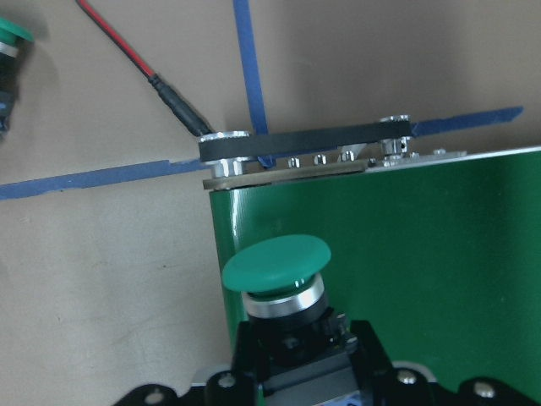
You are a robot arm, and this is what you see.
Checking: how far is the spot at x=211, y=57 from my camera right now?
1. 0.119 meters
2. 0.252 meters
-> 2
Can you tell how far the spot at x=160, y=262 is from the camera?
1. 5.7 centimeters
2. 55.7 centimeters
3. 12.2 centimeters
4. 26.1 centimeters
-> 4
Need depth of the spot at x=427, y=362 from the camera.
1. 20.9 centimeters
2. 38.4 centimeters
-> 1
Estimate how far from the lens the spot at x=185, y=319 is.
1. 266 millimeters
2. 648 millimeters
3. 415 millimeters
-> 1
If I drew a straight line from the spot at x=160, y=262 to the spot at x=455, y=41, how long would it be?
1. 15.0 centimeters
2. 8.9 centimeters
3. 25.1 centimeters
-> 3
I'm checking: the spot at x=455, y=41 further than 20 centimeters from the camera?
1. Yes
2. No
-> 1
